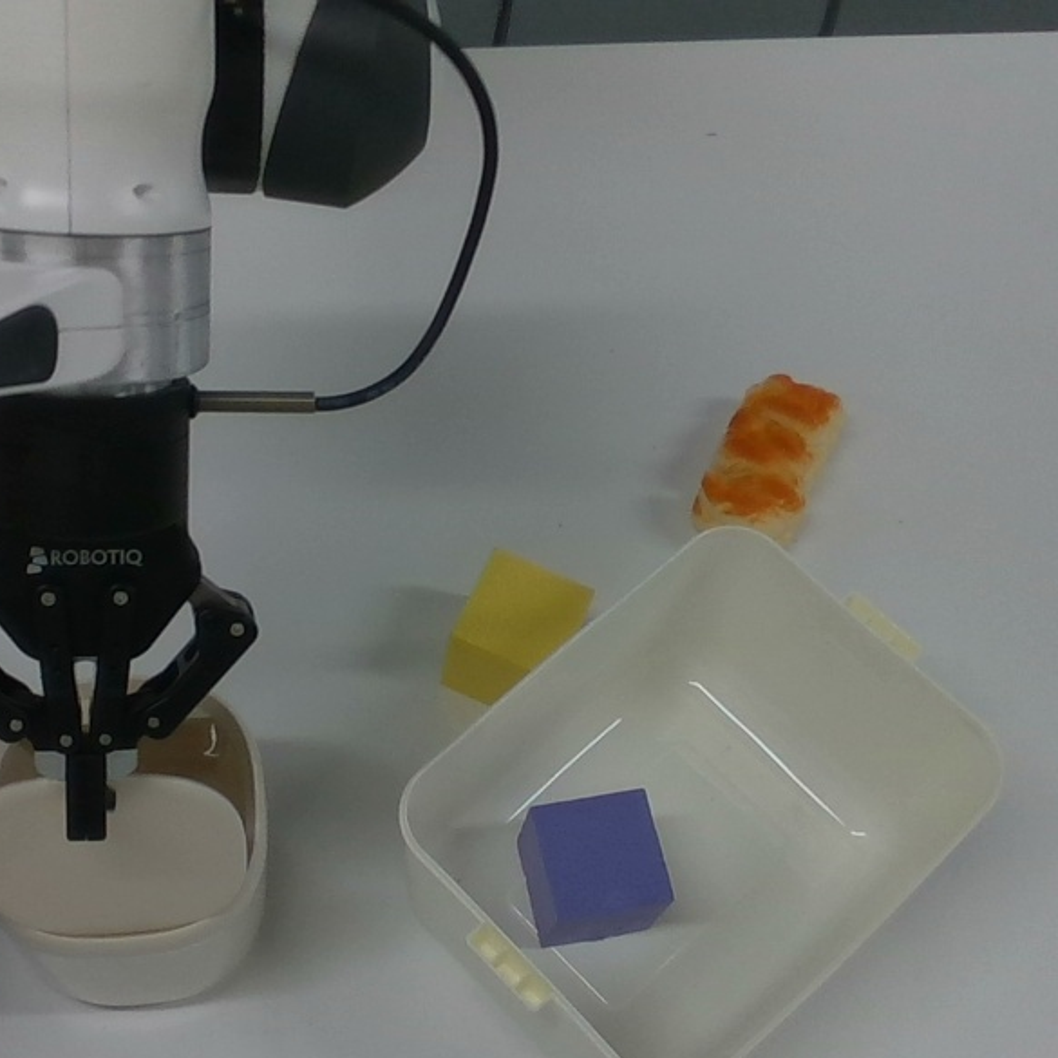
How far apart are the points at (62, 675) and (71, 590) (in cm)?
3.1
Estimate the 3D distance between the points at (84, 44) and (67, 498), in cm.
14.2
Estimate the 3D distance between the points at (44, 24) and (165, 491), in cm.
15.3
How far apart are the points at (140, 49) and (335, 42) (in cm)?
10.2
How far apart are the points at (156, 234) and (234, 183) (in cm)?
11.1
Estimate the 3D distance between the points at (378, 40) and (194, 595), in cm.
20.7
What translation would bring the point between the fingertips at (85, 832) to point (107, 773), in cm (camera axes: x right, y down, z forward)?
1.0, -2.4, -1.4
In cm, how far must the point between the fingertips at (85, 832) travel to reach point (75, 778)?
3.0
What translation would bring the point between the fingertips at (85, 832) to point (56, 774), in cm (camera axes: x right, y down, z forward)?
-0.8, -2.4, -1.8
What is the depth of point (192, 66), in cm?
50.4
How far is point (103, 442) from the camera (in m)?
0.532
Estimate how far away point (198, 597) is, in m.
0.589
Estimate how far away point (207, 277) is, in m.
0.539
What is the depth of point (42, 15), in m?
0.479
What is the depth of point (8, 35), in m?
0.483
